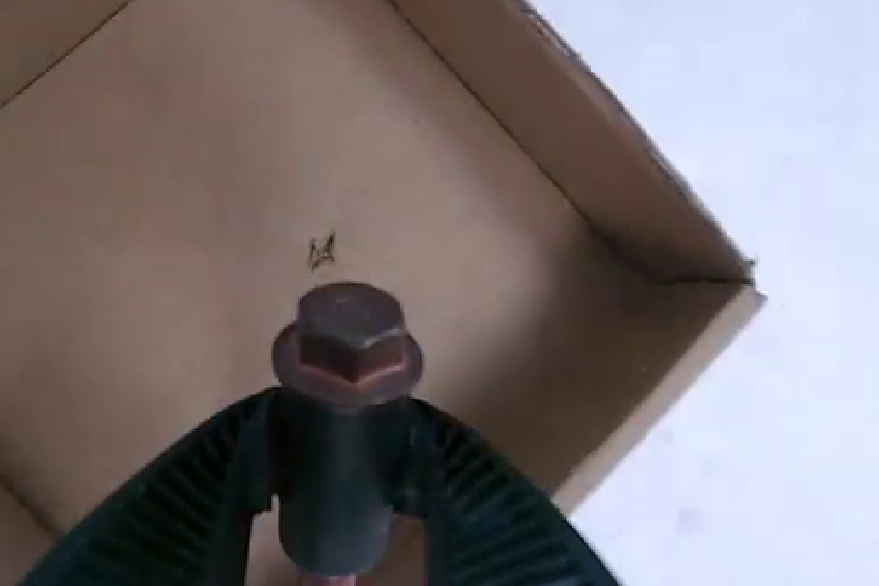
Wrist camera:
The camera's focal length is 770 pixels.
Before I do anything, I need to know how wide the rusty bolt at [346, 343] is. About 19 millimetres
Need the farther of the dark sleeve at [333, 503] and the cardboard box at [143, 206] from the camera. The cardboard box
